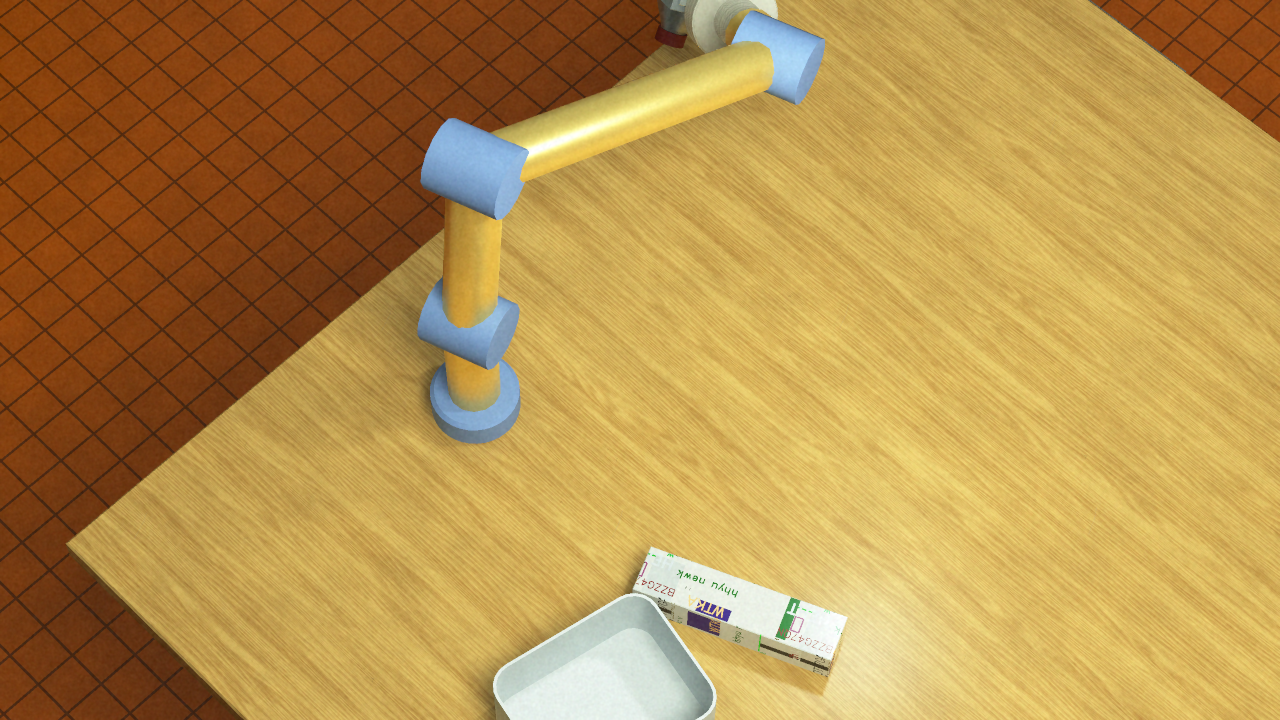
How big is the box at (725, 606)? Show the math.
Physical size ≈ 19.1 cm
Endpoints: (639, 575), (839, 647)
Size in the image = √((839 - 639)² + (647 - 575)²) = 213 px
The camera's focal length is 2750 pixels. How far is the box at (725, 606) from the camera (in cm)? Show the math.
Distance from the camera = focal length · physical size / size in the image = 2750 · 19.1 / 213 = 246.6 cm
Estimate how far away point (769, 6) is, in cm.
257.7
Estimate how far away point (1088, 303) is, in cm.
267.1
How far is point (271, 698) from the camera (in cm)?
246.3
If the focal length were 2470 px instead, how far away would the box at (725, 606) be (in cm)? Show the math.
Distance from the camera = focal length · physical size / size in the image = 2470 · 19.1 / 213 = 221.5 cm
